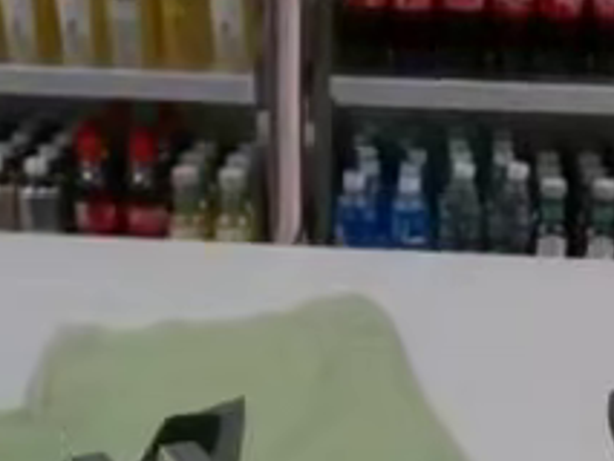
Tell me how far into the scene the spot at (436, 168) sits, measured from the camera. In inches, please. I'd say 59.0in.
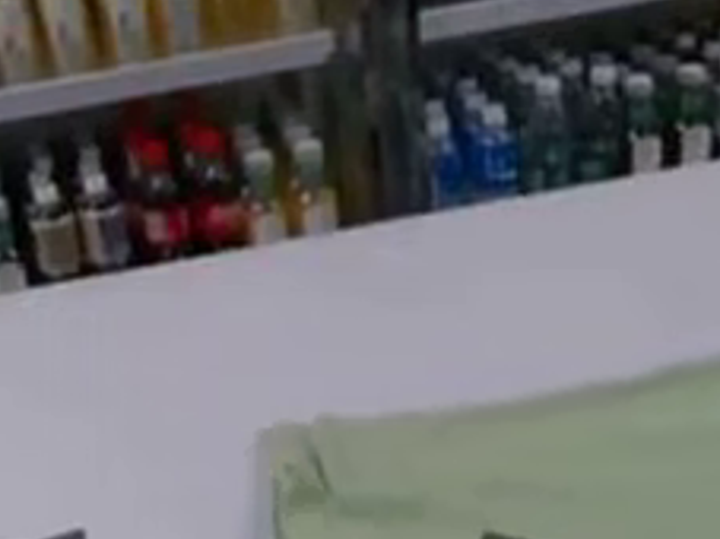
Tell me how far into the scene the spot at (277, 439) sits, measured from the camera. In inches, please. I'd say 17.0in.
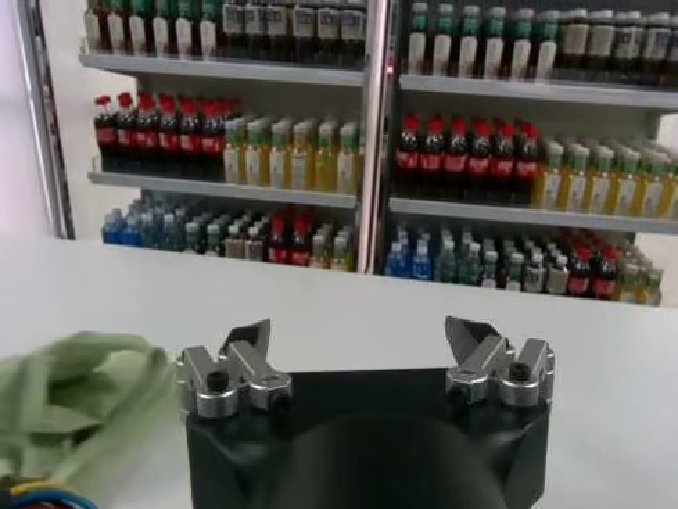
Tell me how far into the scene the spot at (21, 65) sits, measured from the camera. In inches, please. I'd say 80.5in.
